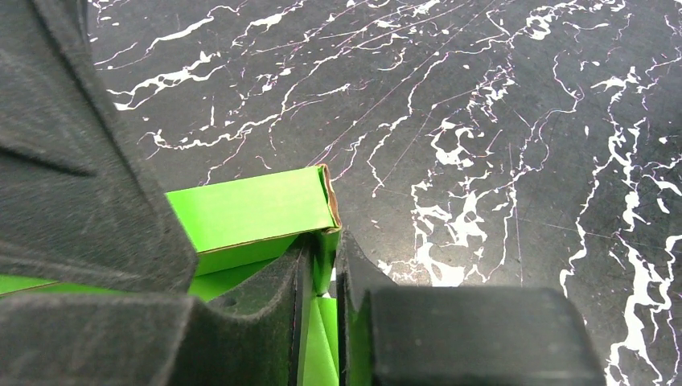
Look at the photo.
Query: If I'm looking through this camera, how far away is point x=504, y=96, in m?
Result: ~0.269 m
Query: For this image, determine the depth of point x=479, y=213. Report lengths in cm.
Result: ~20.8 cm
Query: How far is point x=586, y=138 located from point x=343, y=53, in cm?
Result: ~19.4 cm
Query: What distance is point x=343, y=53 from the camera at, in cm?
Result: ~27.8 cm
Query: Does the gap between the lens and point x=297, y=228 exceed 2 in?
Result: Yes
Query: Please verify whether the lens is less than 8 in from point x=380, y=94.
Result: No
